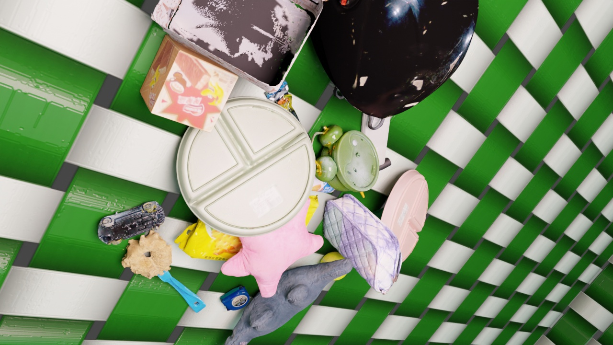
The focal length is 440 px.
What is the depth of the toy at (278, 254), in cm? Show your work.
Endpoints: (230, 276), (308, 198)
Physical span: about 19.3 cm
Span in the image = sqrt((308 - 230)^2 + (276 - 198)^2) = 110 px
Distance from the camera = focal length * physical span / span in the image = 440 * 19.3 / 110 = 77.2 cm
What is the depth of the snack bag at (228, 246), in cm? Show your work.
Endpoints: (174, 241), (316, 210)
Physical span: about 27.0 cm
Span in the image = sqrt((316 - 174)^2 + (241 - 210)^2) = 145 px
Distance from the camera = focal length * physical span / span in the image = 440 * 27.0 / 145 = 81.9 cm
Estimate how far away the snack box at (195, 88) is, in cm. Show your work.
Endpoints: (149, 68), (224, 105)
Physical span: about 11.8 cm
Span in the image = sqrt((224 - 149)^2 + (105 - 68)^2) = 84 px
Distance from the camera = focal length * physical span / span in the image = 440 * 11.8 / 84 = 61.8 cm
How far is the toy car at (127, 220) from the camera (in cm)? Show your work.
Endpoints: (97, 235), (164, 212)
Physical span: about 11.5 cm
Span in the image = sqrt((164 - 97)^2 + (235 - 212)^2) = 71 px
Distance from the camera = focal length * physical span / span in the image = 440 * 11.5 / 71 = 71.3 cm
